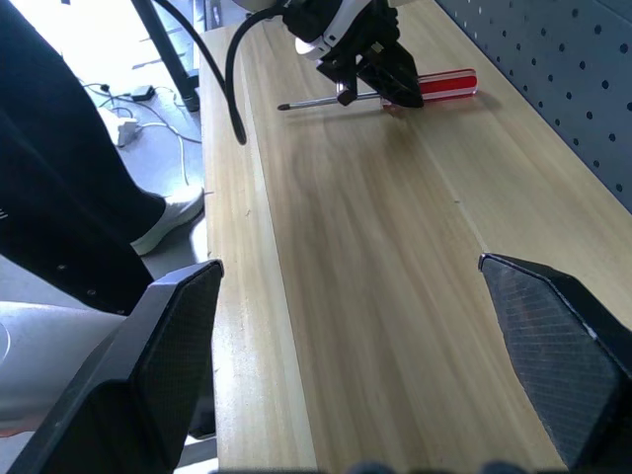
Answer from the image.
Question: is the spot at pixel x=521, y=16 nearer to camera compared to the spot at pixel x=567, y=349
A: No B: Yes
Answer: A

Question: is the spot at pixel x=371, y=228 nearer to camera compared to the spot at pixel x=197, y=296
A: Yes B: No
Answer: B

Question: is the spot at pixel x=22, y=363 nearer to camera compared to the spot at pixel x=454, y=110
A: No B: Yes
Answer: B

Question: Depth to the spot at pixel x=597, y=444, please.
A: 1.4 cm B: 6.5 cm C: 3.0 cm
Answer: B

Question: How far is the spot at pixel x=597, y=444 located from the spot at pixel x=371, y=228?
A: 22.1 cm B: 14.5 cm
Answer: A

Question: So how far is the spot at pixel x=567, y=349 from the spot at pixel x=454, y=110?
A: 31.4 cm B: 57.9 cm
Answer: A

